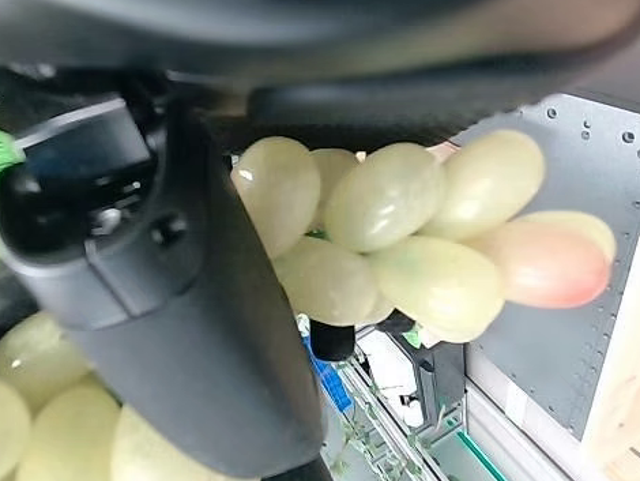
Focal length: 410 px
Taking the spot at pixel (x=248, y=359) as the reference, the spot at pixel (x=561, y=295) is farther away by 3.8 cm.
Taking the spot at pixel (x=22, y=68) as the reference, the spot at pixel (x=26, y=446) is farther away by 2.5 cm.
distance from the spot at pixel (x=236, y=408) to the spot at pixel (x=102, y=376) is roughly 2.1 cm
